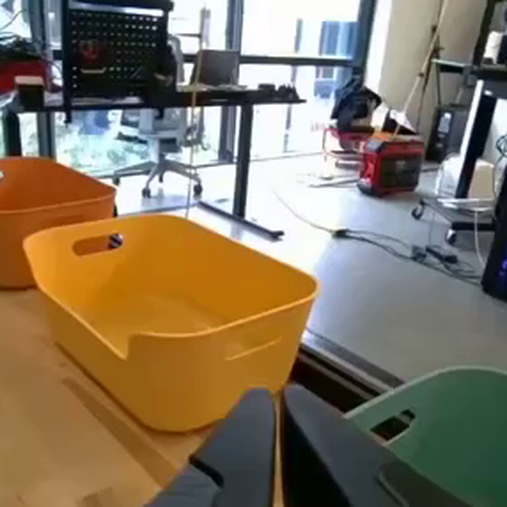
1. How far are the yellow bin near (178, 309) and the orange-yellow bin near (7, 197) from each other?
0.311m
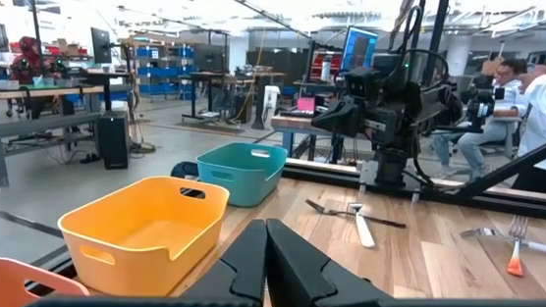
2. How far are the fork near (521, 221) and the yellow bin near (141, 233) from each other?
0.681m
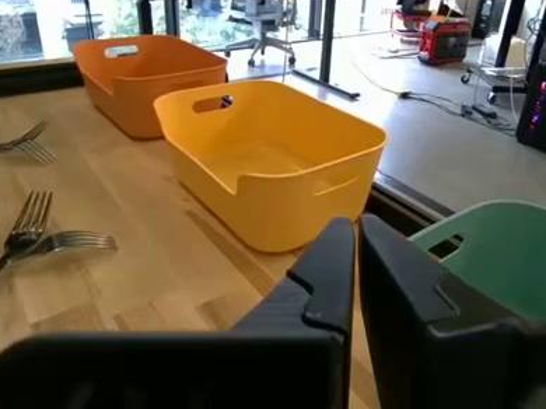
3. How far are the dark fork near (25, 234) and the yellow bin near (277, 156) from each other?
0.246m
